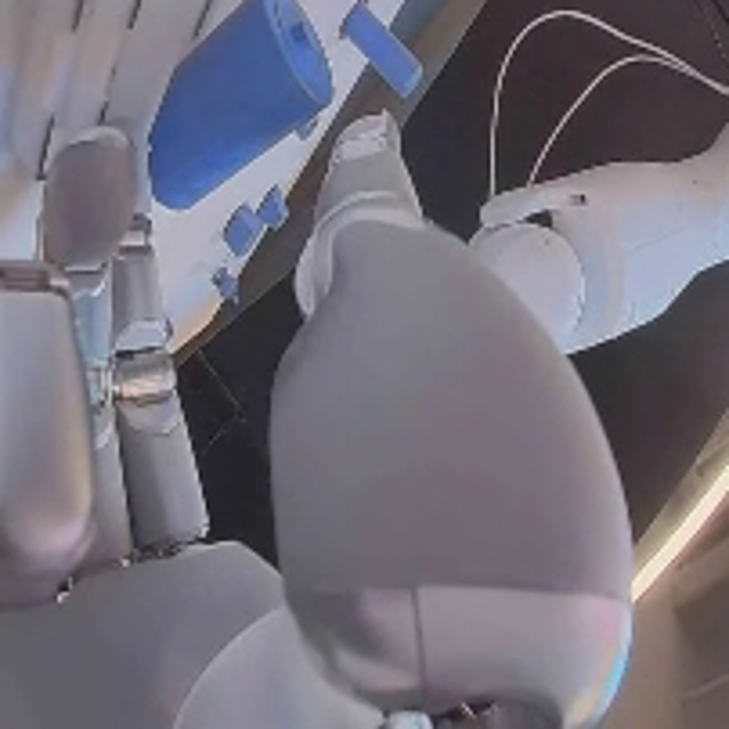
1. Which object, the surface at (344, 37) or the surface at (575, 5), has more distance to the camera?
the surface at (575, 5)
2. Checking: how far is the surface at (636, 193) from my camera right now?
36 cm
3. Tell me how far into the scene the surface at (543, 254) sits, measured from the camera.
35 cm
4. Compute the depth of the surface at (561, 301) in camera coordinates.
35 cm
5. Along the viewing direction, how far away is the surface at (590, 330)?
37 cm
6. Tell me the distance between the camera and the surface at (52, 88).
9 cm
7. I'm wondering how far the surface at (590, 330) is from the surface at (575, 5).
47 cm
